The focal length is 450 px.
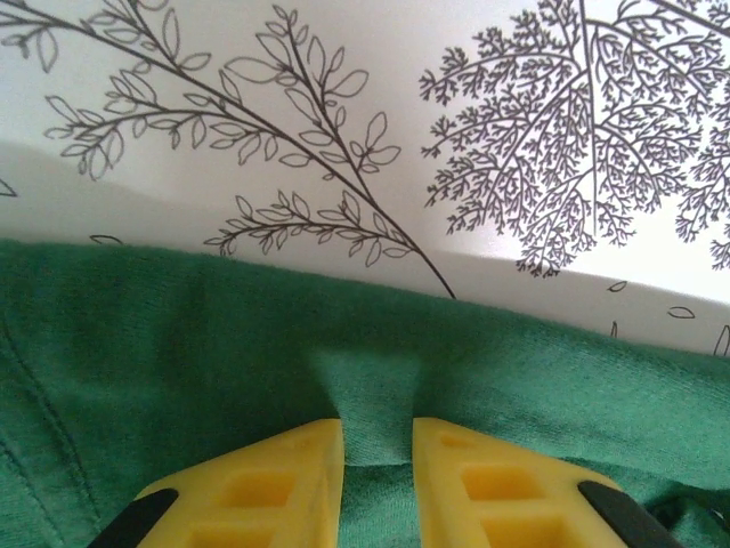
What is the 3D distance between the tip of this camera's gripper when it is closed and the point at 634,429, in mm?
57

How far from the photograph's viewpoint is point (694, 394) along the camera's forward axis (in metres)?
0.10

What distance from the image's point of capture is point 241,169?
0.228ft

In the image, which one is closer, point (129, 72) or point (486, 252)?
point (129, 72)

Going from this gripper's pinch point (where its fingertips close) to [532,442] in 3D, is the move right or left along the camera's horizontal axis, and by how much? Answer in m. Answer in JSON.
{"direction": "right", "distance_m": 0.033}

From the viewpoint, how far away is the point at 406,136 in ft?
0.23

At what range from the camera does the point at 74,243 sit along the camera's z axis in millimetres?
70

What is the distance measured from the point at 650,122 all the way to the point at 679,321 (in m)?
0.05

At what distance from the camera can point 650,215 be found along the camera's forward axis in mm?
85

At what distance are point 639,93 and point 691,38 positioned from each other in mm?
11

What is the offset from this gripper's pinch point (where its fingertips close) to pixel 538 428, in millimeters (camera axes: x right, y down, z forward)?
(34, -2, 0)

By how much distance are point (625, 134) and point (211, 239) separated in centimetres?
7.3

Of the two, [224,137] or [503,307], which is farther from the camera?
[503,307]

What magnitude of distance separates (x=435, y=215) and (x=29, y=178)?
0.06 metres

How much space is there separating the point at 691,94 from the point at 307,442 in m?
0.09

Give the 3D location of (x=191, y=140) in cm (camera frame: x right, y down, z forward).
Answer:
(-2.7, -2.0, 6.6)

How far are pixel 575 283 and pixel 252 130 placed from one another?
0.220 feet

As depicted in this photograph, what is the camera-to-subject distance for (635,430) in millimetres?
97

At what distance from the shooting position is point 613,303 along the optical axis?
0.09 m

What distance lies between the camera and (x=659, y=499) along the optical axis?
0.11 m

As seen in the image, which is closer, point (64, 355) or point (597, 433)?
point (64, 355)

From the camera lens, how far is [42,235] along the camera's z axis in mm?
69

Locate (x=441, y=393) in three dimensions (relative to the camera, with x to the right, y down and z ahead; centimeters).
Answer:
(1.4, 2.3, 8.7)

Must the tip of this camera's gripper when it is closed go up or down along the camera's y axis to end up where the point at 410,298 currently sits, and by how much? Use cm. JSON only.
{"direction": "up", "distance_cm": 3.0}

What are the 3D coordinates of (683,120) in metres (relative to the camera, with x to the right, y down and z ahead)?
(0.056, -0.027, 0.077)
